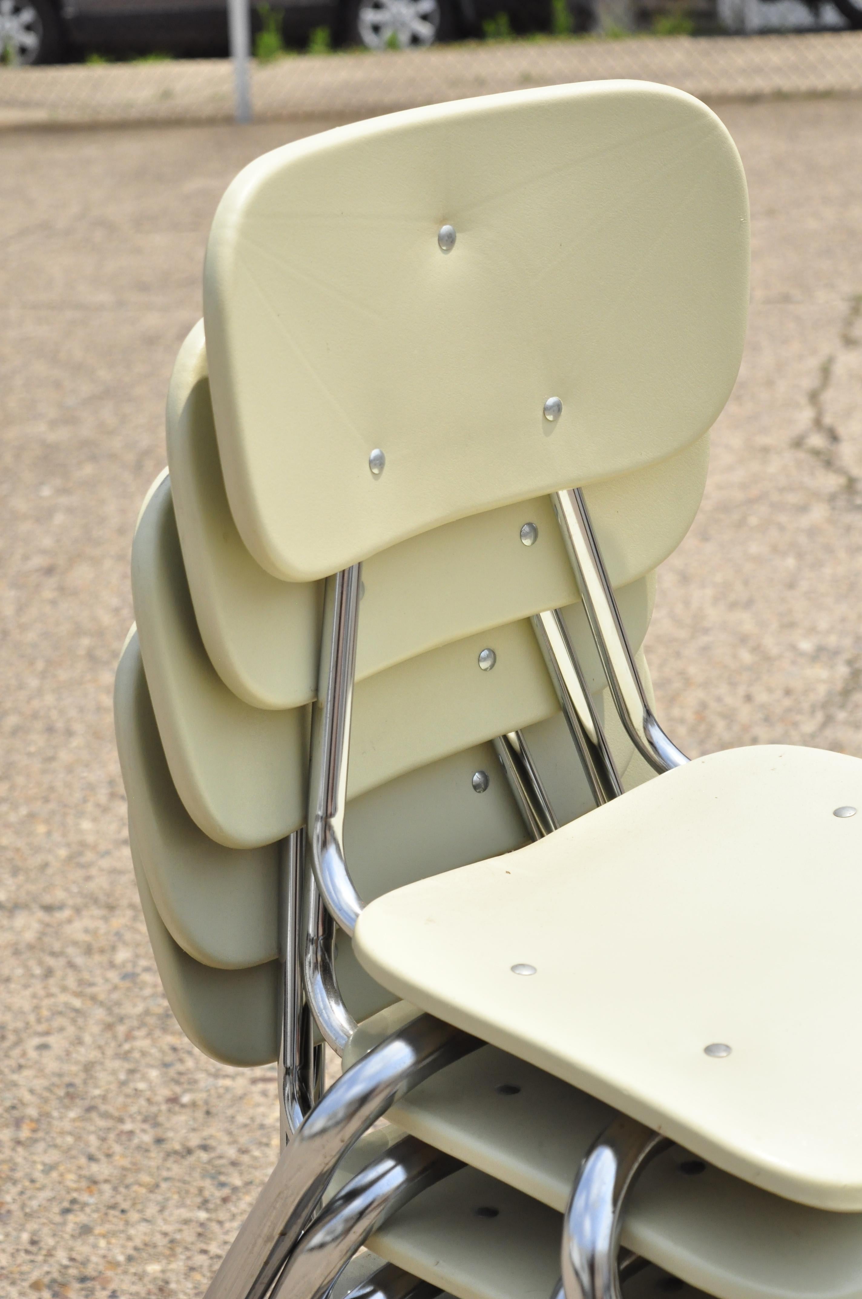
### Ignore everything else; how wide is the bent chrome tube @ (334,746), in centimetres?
around 2.3 cm

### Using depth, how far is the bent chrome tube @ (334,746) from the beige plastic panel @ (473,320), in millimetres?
around 284 mm

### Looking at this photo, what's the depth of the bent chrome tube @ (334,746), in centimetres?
around 147.8 cm

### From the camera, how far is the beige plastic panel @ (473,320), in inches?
around 59.4 in

